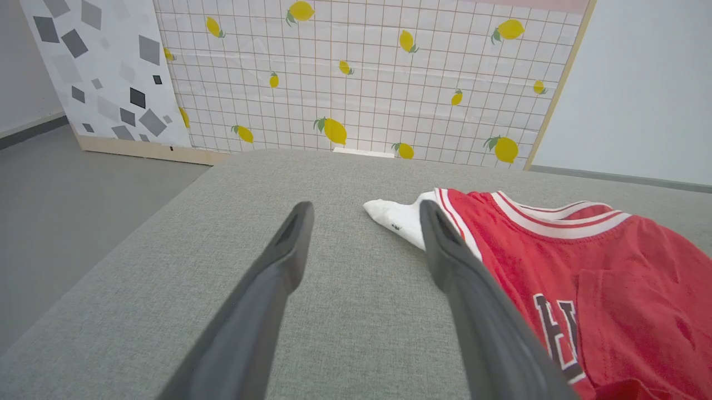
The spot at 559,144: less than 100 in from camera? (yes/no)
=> yes
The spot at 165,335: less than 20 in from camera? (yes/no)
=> yes
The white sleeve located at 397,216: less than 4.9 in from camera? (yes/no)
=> no
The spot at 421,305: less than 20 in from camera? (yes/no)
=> yes
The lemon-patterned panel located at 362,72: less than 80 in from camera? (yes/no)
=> yes
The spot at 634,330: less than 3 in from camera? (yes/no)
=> no
